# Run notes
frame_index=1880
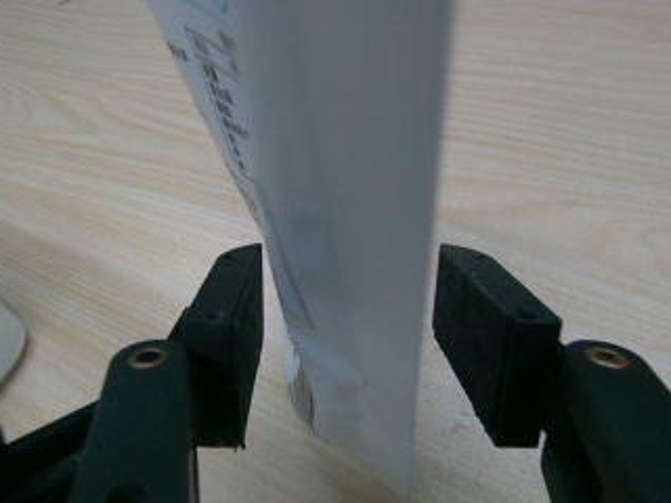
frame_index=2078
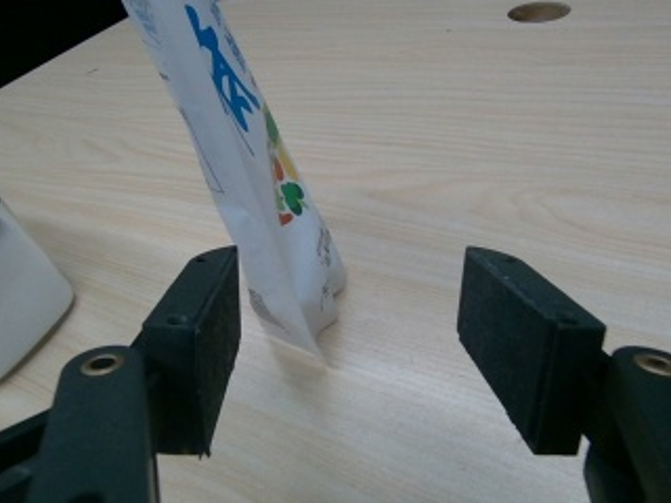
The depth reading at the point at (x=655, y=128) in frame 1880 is 21 cm.
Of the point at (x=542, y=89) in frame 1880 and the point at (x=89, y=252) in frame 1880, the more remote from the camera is the point at (x=542, y=89) in frame 1880.
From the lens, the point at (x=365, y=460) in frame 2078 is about 15 cm away.
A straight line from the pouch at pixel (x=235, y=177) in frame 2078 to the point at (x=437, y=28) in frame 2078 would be 37 cm long.
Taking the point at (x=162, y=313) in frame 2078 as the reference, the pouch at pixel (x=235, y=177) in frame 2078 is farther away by 4 cm.
